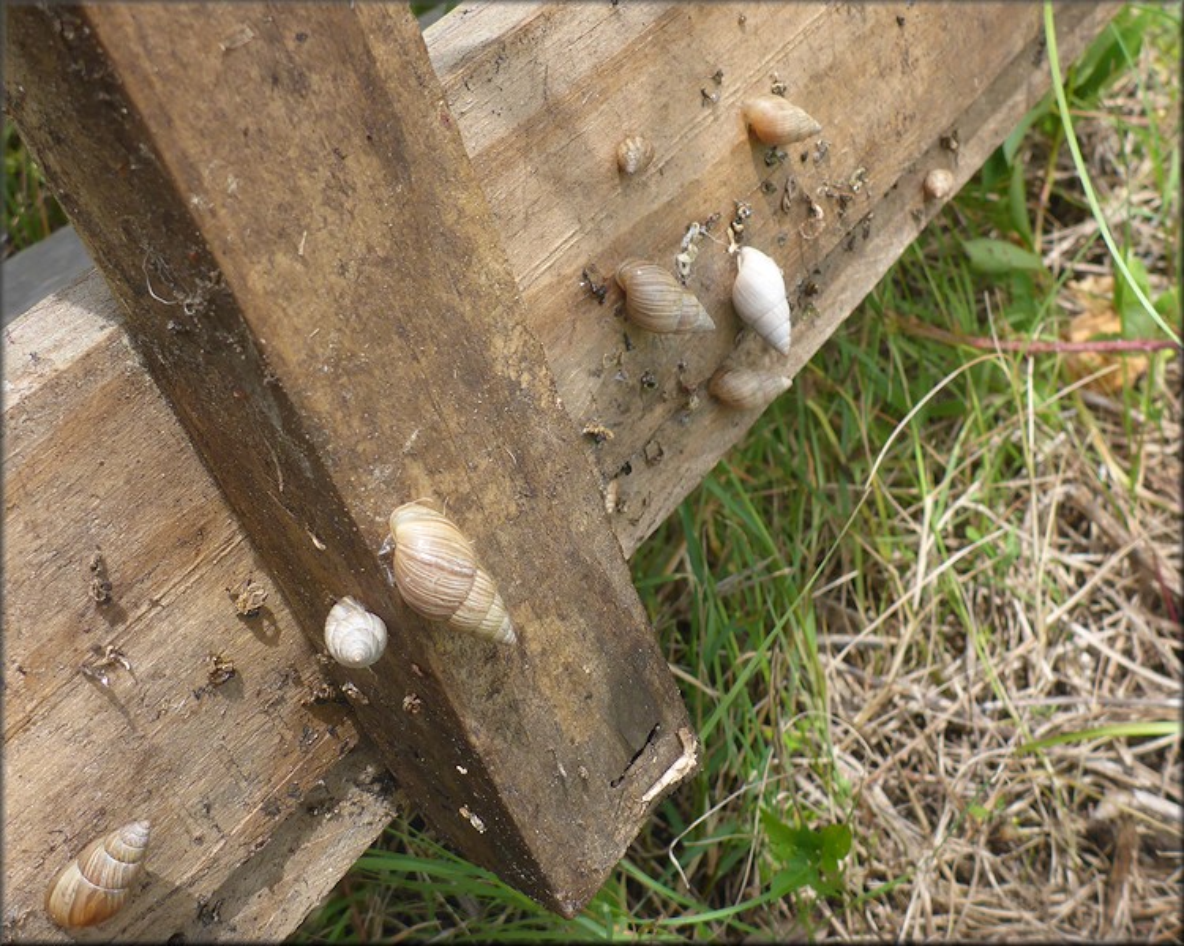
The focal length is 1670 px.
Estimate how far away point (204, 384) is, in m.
0.263
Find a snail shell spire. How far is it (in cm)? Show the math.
Pixel: (98, 877)
Edges: (56, 923), (149, 823)
Size in pixels = √((149 - 56)² + (923 - 823)²) = 137 px
Real size ≈ 2.1 cm
Distance from the camera = focal length × real size / size in pixels = 1670 × 2.1 / 137 = 25.6 cm
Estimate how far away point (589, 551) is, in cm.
29.5
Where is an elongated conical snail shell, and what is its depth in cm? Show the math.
Pixel: (445, 574)
Edges: (393, 512), (502, 643)
Size in pixels = √((502 - 393)² + (643 - 512)²) = 170 px
Real size ≈ 2.7 cm
Distance from the camera = focal length × real size / size in pixels = 1670 × 2.7 / 170 = 26.5 cm
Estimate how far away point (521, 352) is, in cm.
28.2
